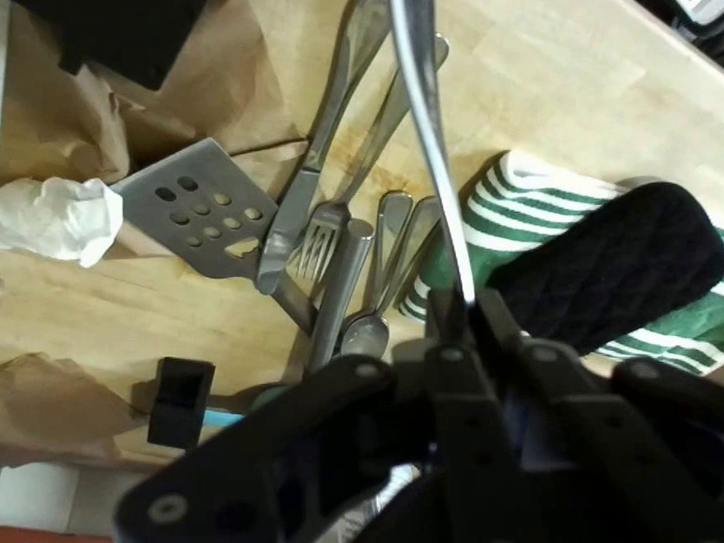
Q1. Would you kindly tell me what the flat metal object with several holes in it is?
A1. It is a slotted turner, also known as a spatula.

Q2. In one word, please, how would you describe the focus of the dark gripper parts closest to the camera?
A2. Blurry.

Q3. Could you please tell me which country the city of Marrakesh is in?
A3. Marrakesh is in Morocco.

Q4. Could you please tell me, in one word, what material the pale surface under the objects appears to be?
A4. Wood.

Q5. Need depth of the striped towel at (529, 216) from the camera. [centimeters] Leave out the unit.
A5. 42.7

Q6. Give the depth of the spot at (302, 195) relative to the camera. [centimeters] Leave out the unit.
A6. 41.1

